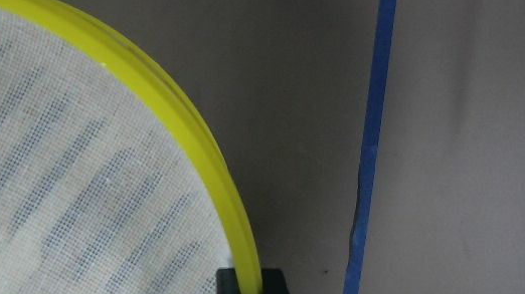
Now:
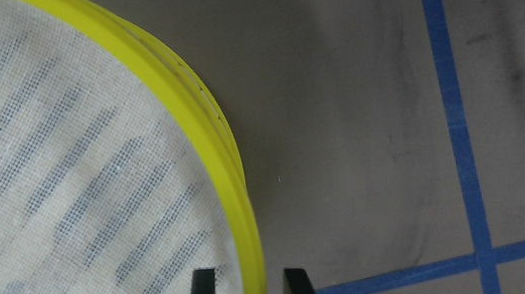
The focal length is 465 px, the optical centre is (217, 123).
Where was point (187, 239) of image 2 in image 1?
moved
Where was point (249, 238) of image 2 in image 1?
moved
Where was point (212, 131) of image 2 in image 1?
moved
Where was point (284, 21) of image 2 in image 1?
out of view
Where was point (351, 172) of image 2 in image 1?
out of view
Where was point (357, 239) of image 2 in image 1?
out of view
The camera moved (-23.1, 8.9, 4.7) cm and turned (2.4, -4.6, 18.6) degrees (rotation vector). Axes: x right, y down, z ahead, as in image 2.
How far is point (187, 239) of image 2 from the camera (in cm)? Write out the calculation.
Same point in image 1: it moved, so can't triangulate
Depth by eye ≈ 16.4 cm
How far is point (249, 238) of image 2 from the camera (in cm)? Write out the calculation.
Same point in image 1: it moved, so can't triangulate
Depth by eye ≈ 13.3 cm
